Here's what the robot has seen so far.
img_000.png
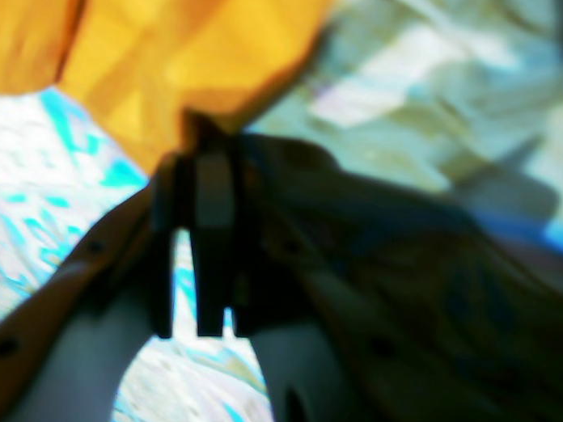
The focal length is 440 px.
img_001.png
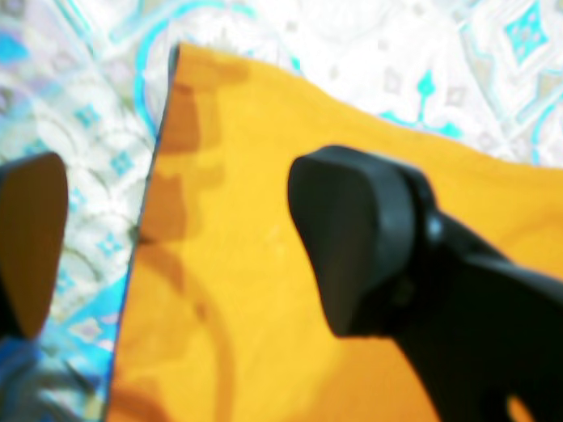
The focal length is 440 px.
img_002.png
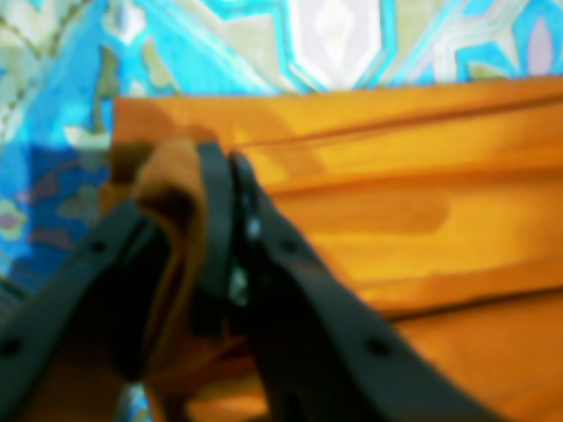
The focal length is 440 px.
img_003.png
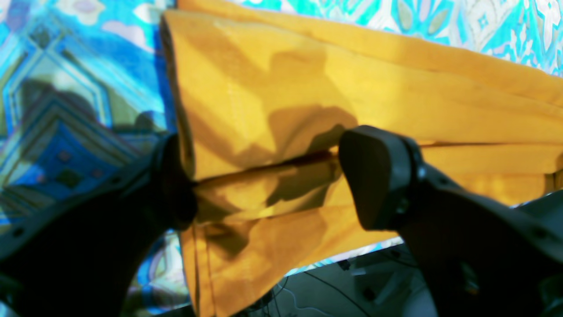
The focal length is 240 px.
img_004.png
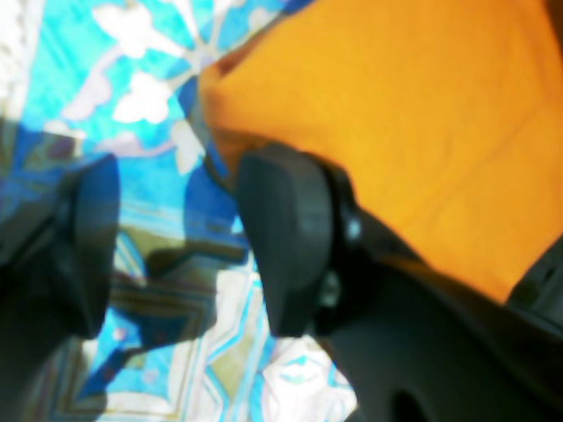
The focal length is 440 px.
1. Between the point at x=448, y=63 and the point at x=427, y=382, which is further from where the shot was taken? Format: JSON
{"answer": "point at x=448, y=63"}
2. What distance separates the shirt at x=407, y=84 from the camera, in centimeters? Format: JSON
{"answer_cm": 15}
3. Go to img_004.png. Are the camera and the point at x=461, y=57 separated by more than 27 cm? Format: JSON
{"answer": false}
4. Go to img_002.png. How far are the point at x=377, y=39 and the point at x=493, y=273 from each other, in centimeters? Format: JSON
{"answer_cm": 8}
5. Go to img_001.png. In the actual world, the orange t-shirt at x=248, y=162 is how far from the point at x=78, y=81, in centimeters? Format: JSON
{"answer_cm": 9}
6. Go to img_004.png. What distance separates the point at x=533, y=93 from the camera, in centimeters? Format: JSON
{"answer_cm": 19}
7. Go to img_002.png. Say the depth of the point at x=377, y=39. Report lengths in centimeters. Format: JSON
{"answer_cm": 13}
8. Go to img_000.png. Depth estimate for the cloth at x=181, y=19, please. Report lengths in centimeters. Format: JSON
{"answer_cm": 10}
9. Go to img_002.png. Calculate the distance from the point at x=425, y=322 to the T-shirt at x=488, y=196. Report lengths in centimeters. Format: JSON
{"answer_cm": 4}
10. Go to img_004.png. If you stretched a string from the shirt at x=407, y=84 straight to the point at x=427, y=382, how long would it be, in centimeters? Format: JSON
{"answer_cm": 10}
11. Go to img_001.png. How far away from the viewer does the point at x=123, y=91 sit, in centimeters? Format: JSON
{"answer_cm": 20}
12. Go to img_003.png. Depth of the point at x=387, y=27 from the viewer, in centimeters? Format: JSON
{"answer_cm": 15}
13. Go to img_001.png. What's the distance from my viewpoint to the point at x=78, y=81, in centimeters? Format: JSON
{"answer_cm": 20}
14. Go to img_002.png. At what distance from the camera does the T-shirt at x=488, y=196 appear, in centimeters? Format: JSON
{"answer_cm": 14}
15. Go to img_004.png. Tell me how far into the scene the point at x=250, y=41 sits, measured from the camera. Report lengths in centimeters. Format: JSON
{"answer_cm": 13}
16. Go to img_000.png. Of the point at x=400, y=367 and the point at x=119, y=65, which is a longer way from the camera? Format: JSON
{"answer": "point at x=119, y=65"}
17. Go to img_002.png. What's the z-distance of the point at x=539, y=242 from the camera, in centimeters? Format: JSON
{"answer_cm": 15}
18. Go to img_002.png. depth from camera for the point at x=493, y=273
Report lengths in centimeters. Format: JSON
{"answer_cm": 15}
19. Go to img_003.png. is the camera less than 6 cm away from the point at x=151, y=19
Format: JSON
{"answer": false}
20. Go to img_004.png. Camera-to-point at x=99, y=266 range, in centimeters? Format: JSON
{"answer_cm": 9}
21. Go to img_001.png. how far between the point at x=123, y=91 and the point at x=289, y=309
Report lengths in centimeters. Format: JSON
{"answer_cm": 15}
